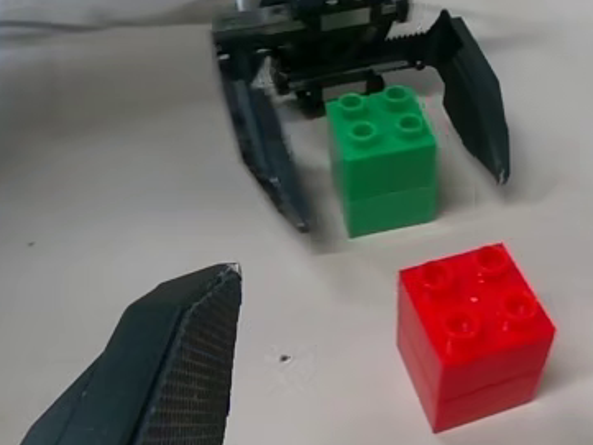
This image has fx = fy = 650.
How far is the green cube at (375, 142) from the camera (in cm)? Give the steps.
True size ≈ 3.2 cm
Edge pixels: (333, 150), (433, 133)
Size in the image = √((433 - 333)² + (150 - 133)²) = 101 px
Distance = focal length × true size / size in the image = 650 × 3.2 / 101 = 20.6 cm
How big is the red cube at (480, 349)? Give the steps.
True size ≈ 4.3 cm
Edge pixels: (450, 257), (500, 409)
Size in the image = √((500 - 450)² + (409 - 257)²) = 160 px
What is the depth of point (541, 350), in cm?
15.9
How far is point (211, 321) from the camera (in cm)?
8.7
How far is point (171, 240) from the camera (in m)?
0.225
